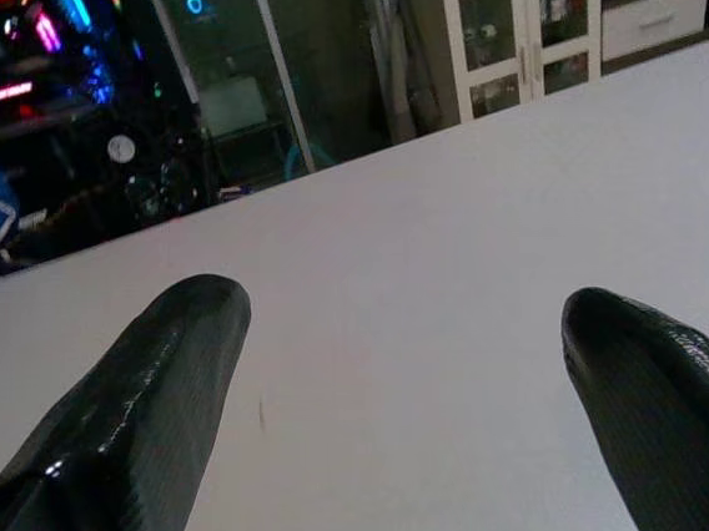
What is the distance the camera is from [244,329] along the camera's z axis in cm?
10.4

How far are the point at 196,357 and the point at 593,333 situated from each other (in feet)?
0.22

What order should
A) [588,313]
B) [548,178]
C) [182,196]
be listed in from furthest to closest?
[182,196] > [548,178] > [588,313]

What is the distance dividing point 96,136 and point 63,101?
0.12 m

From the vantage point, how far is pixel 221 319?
0.293 ft

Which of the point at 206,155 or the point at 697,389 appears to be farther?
the point at 206,155

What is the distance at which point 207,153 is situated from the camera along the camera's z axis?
1.11 m

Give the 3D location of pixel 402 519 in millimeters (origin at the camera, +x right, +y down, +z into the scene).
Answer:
(19, 101, 203)

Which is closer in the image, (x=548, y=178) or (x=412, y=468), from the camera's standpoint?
(x=412, y=468)

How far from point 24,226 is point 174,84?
46.2 cm

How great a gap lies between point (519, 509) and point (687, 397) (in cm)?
14.6

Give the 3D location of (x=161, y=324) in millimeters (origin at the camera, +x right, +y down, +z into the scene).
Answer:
(-29, 9, 77)

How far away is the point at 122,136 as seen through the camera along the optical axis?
3.029 feet

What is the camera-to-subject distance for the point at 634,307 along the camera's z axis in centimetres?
8.3

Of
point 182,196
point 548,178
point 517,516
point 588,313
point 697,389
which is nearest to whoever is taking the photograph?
point 697,389

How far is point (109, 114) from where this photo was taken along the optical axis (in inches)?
37.39

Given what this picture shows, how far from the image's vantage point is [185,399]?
0.07m

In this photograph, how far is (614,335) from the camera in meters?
0.08

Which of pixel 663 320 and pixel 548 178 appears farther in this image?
pixel 548 178

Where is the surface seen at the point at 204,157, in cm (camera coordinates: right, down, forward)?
(-31.4, -22.5, 107.3)

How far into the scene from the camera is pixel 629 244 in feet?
1.07

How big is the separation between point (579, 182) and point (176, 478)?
424mm
